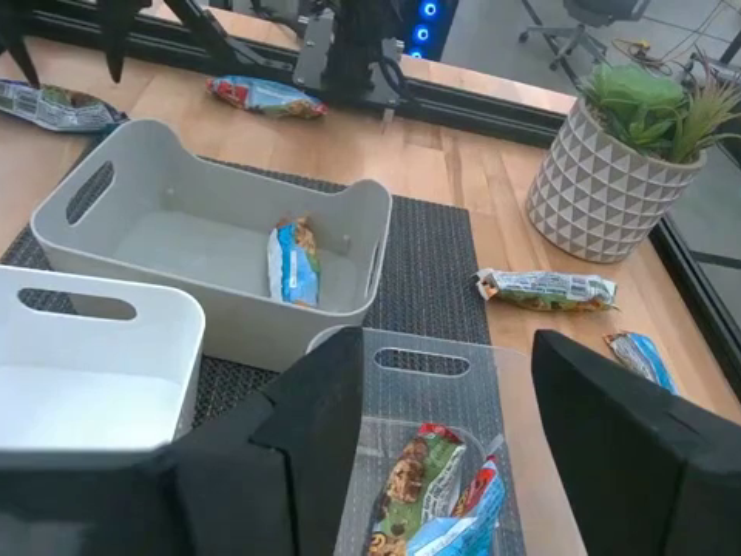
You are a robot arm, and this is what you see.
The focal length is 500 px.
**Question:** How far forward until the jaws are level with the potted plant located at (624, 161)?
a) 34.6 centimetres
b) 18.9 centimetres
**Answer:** a

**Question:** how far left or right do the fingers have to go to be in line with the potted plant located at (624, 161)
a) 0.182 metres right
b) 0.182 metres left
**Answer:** a

